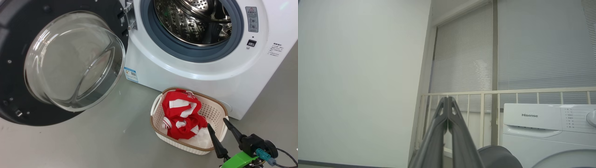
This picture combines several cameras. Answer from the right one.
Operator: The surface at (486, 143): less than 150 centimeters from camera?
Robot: Yes
